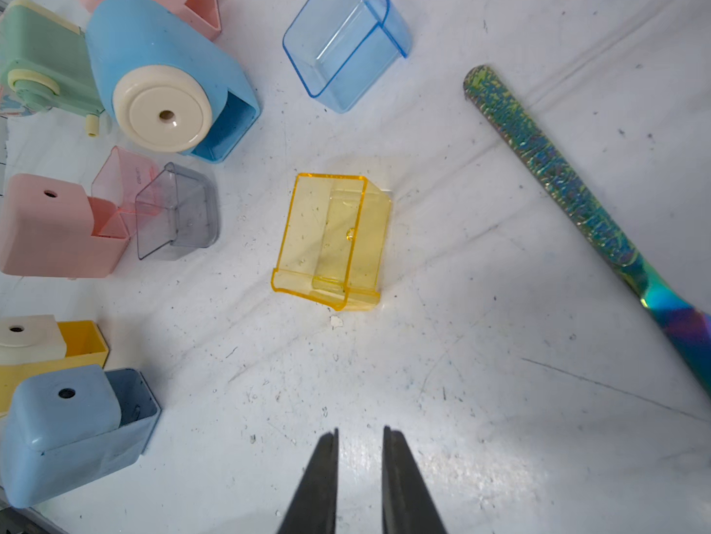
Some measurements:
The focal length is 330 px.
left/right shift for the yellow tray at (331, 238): left: 1.9 cm
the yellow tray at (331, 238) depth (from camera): 19.6 cm
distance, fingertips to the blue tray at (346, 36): 21.0 cm
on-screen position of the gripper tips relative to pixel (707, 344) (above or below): below
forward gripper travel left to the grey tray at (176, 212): 15.0 cm
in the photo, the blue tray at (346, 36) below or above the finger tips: above
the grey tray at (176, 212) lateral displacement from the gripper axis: left: 12.7 cm
